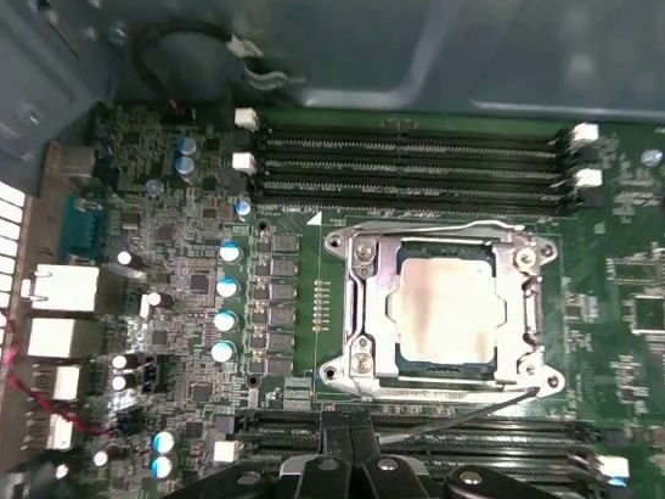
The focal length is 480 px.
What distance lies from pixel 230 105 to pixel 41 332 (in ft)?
0.406

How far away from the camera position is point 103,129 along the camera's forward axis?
0.213 metres

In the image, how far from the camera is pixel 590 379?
0.679 feet

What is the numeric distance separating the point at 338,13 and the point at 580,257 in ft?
0.481

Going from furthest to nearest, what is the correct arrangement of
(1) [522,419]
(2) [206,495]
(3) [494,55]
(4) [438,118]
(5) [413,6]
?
(4) [438,118] > (1) [522,419] > (3) [494,55] > (5) [413,6] > (2) [206,495]

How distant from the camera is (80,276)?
0.177 metres

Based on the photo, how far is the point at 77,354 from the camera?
179 millimetres

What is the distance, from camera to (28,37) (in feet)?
0.432

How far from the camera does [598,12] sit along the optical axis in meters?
0.156

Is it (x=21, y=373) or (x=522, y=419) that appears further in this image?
(x=522, y=419)

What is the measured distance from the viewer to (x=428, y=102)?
21.9 cm

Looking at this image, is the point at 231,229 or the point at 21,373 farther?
the point at 231,229

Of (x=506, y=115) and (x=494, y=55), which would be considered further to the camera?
(x=506, y=115)

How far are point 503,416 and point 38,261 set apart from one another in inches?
7.69

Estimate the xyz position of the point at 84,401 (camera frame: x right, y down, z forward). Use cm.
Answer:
(-10.0, 6.1, 19.1)

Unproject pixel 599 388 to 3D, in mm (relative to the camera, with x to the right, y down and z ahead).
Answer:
(113, 59, 207)

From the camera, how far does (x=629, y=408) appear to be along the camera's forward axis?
0.206 meters

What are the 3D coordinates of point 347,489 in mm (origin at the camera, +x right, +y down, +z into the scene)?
(3, 50, 100)

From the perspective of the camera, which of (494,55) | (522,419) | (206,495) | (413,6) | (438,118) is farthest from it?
(438,118)

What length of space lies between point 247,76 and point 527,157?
129mm

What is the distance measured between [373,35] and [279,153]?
6.5cm

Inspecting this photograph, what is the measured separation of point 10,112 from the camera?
142mm

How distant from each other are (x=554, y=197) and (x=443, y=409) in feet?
0.345
